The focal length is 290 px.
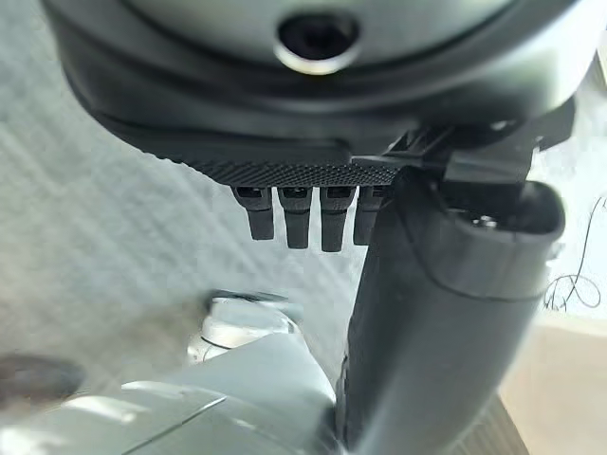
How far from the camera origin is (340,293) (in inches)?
27.53

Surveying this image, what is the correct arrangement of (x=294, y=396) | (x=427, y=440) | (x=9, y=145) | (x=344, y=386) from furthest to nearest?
(x=9, y=145) > (x=294, y=396) > (x=344, y=386) > (x=427, y=440)

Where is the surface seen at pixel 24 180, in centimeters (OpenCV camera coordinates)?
(-46.4, -9.3, 44.4)

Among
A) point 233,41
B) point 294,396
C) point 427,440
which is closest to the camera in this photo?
point 233,41

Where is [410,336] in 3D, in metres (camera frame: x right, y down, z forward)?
(0.020, 0.021, 0.063)

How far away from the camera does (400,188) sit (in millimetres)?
64

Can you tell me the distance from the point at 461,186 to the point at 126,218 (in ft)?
1.901

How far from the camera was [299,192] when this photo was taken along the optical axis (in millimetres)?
133

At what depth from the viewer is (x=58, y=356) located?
0.473 meters

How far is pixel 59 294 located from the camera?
0.470 metres

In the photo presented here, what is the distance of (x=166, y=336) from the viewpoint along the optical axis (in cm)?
54.0

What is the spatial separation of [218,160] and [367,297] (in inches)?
2.00

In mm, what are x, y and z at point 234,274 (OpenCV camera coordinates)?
(-172, 73, 589)

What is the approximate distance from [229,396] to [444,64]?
0.146 m

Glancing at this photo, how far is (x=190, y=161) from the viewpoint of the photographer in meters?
0.069

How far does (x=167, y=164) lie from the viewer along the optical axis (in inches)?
20.78

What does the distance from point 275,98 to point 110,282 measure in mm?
581

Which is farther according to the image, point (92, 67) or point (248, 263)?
point (248, 263)

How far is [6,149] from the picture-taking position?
432 mm

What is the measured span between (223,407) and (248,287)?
0.495 meters

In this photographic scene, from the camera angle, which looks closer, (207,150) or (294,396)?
(207,150)

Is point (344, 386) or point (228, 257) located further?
point (228, 257)

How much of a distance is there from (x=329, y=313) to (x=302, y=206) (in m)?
0.578
